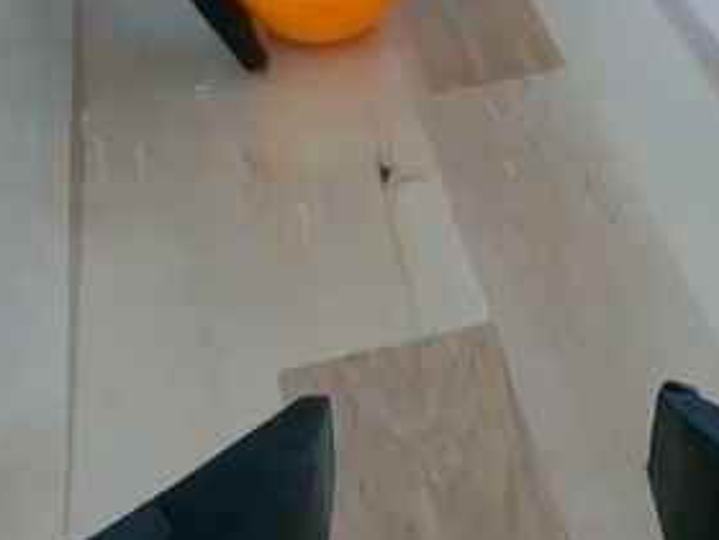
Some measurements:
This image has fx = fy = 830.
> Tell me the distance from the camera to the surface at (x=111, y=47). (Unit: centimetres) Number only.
25.5
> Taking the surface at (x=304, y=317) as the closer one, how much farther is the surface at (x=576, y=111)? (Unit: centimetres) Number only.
3.2
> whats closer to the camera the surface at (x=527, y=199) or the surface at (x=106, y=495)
surface at (x=106, y=495)
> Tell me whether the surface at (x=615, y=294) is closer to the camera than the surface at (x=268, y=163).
yes
